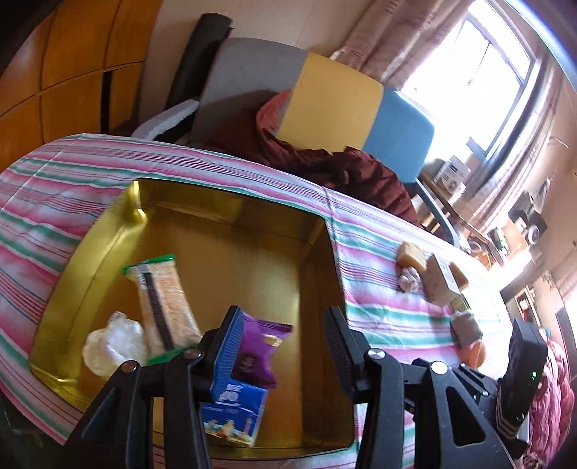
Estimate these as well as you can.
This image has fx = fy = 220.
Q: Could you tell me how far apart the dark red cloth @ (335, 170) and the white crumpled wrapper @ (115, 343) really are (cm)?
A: 69.2 centimeters
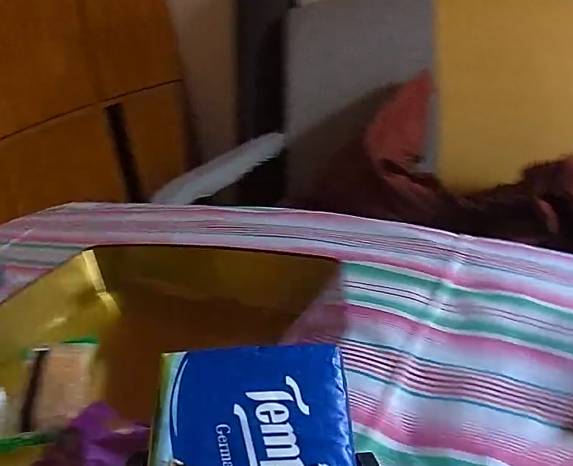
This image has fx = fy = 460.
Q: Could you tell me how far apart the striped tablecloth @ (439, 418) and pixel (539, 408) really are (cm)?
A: 6.7 centimeters
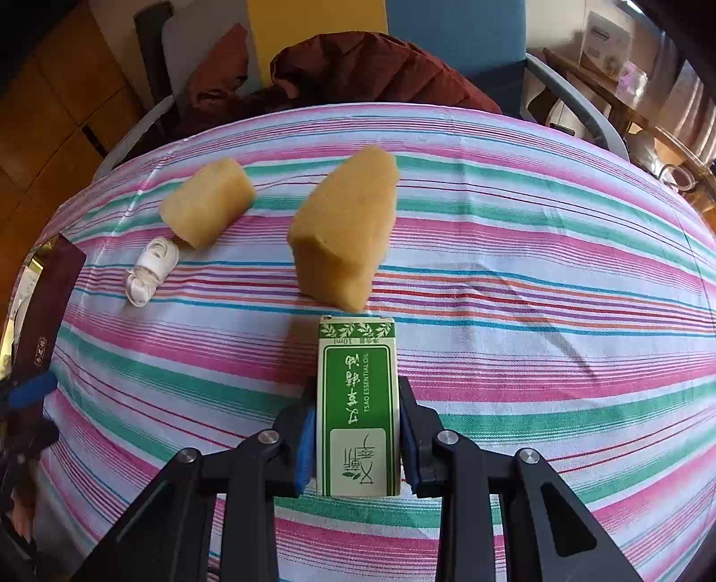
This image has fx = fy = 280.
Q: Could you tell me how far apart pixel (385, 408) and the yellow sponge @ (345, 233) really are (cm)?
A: 6.4 centimeters
